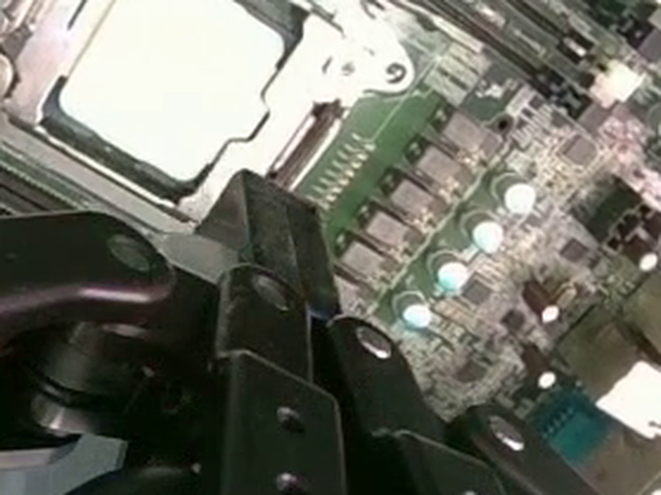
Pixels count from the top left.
<question>quick q: the cpu at pixel 176,72 farther from cam than the spot at pixel 579,164? Reply YES or NO.</question>
<answer>NO</answer>
<question>From the spot at pixel 114,39, how far is the cpu at pixel 176,72?</question>
<answer>1.6 cm</answer>
<question>What's the distance from my viewpoint to the spot at pixel 607,406?</question>
<answer>25.9 cm</answer>
<question>Is the spot at pixel 536,339 nearer the camera than the spot at pixel 411,377, or is it the reverse?</question>
<answer>The spot at pixel 411,377</answer>
<question>Estimate the distance from the camera to the spot at pixel 375,474.</question>
<answer>10.4 cm</answer>
<question>If you stretched a string from the spot at pixel 375,474 straight to the spot at pixel 605,361, how long would it be?</question>
<answer>17.6 cm</answer>
